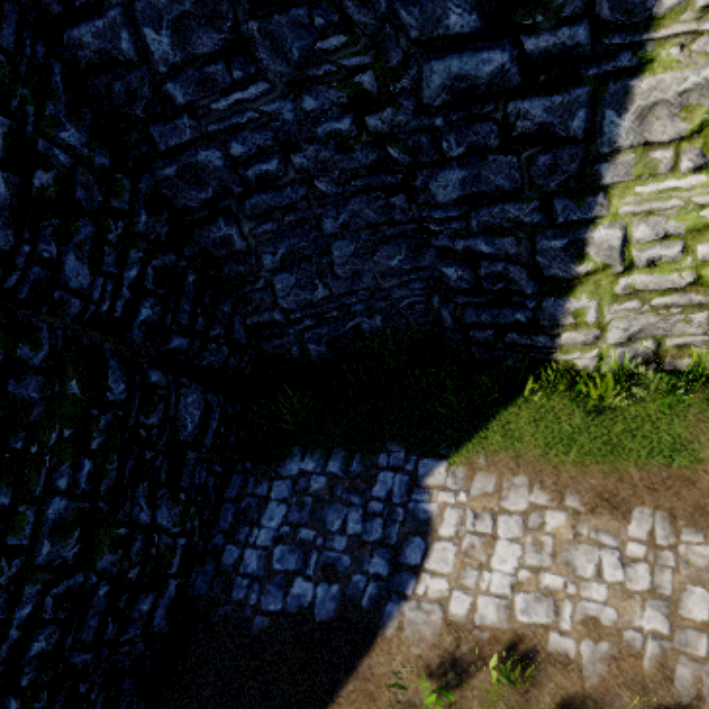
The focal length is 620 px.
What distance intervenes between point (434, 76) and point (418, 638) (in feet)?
17.3

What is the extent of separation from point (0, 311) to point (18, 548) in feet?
6.96

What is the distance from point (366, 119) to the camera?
6058mm

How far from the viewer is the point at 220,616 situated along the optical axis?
6826 mm

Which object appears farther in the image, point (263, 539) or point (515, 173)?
point (263, 539)

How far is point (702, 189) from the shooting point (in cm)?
562

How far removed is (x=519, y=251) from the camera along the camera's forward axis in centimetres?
646

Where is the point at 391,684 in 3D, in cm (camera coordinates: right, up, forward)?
(36, -323, 576)

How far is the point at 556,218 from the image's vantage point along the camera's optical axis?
6118 mm

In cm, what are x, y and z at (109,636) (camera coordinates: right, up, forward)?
(-254, -294, 617)

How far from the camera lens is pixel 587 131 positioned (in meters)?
5.53

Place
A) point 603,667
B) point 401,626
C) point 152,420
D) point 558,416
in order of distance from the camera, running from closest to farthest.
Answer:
point 603,667 < point 401,626 < point 152,420 < point 558,416

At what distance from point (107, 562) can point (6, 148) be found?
153 inches

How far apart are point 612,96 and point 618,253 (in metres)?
1.49

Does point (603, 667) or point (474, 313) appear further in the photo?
point (474, 313)

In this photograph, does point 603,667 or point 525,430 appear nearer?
point 603,667

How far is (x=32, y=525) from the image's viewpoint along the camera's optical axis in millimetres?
5504

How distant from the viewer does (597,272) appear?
6456mm

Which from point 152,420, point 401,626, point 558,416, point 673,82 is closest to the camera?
point 673,82

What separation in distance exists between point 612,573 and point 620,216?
3459 millimetres

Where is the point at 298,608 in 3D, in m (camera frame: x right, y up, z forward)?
(-0.62, -2.84, 6.63)

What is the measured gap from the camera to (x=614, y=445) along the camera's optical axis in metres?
6.72

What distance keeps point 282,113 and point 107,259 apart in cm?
219
